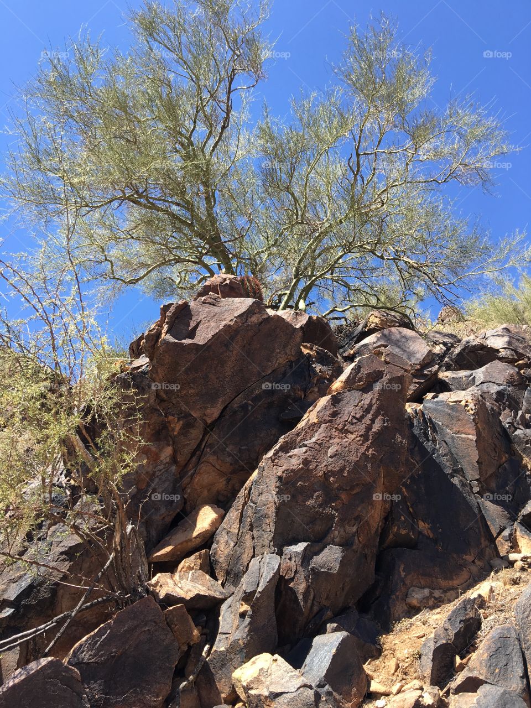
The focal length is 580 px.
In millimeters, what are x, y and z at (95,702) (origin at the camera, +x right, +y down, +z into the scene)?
(-1426, 2918, 4840)

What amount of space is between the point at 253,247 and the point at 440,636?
31.6ft

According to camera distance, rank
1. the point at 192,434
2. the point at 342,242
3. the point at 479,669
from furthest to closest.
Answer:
the point at 342,242 > the point at 192,434 > the point at 479,669

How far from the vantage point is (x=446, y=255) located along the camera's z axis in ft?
39.1

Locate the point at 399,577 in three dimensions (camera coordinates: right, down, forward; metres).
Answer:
(1.36, 2.27, 5.86)

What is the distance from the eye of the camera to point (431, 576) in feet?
19.4

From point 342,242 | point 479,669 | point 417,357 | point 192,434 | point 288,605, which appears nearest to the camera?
point 479,669

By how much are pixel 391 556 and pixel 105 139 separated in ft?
28.8

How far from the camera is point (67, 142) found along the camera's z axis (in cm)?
1118

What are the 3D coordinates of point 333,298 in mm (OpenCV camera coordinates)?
(1605, -1317, 13680)

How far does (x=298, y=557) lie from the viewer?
18.5 ft

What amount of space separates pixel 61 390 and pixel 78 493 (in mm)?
1632

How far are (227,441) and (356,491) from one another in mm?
1910

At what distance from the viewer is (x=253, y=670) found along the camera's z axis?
479 cm

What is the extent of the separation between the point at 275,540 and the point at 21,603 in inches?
107

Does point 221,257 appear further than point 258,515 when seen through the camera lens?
Yes

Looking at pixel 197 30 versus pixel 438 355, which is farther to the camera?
pixel 197 30

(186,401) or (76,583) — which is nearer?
(76,583)

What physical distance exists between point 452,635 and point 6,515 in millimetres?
4188

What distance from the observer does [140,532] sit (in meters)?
6.70

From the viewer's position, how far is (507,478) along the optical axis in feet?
23.3

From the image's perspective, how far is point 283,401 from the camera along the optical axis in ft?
24.8

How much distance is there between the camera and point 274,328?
25.3 feet
